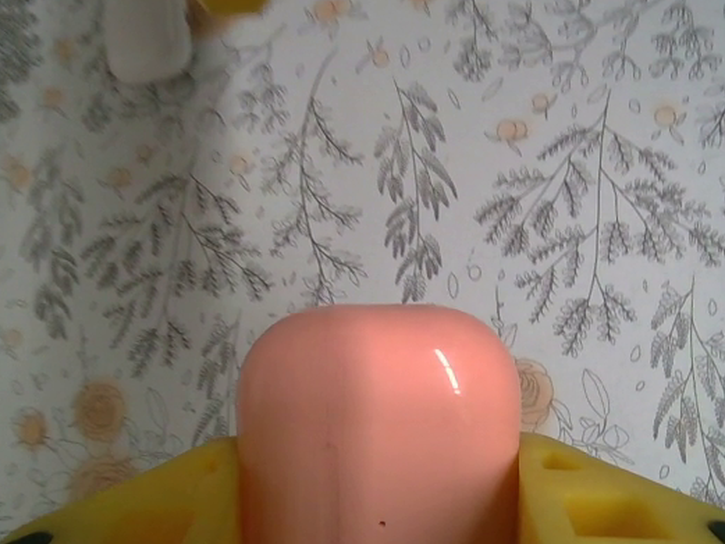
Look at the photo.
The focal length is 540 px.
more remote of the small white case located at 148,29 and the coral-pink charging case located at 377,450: The small white case.
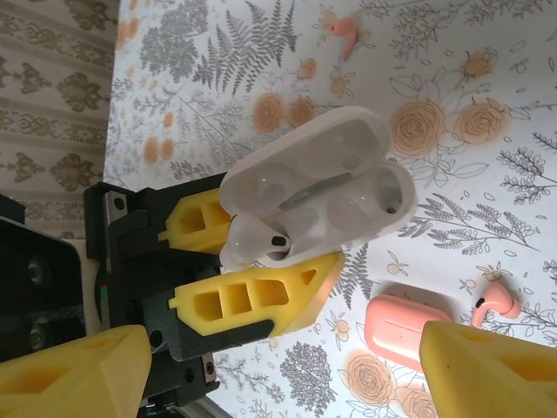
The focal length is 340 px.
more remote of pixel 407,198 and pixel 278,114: Pixel 278,114.
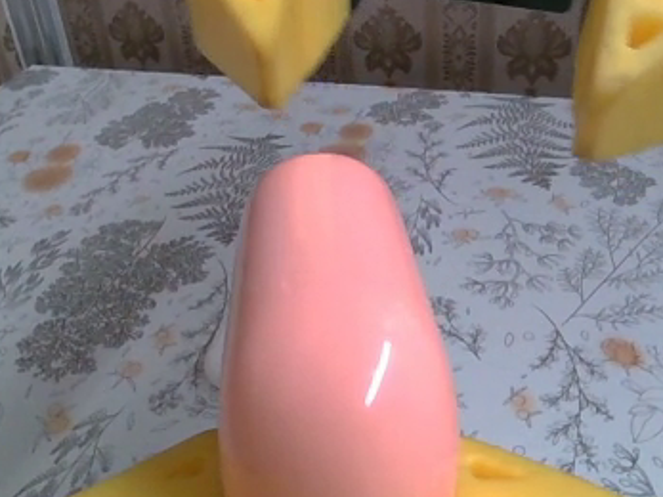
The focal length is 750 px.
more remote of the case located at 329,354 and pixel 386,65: Pixel 386,65.
